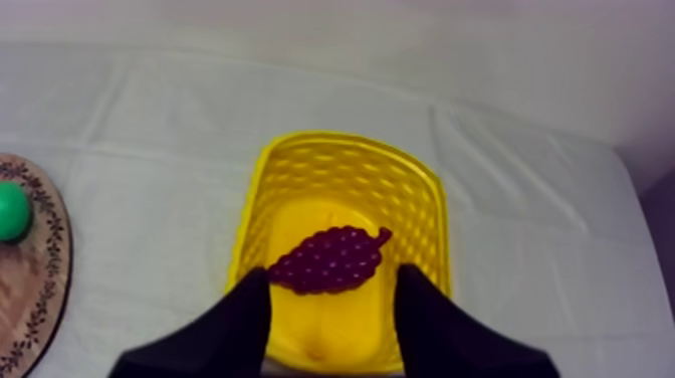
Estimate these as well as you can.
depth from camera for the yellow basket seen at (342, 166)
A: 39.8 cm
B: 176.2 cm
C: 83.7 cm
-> A
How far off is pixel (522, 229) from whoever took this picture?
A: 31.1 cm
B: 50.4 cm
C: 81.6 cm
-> B
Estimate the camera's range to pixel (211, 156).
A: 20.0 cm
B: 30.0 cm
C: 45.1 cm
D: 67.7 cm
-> C
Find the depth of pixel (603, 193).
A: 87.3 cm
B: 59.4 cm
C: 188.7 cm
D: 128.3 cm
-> B
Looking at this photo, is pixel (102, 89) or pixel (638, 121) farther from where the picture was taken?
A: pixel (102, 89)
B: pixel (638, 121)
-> B
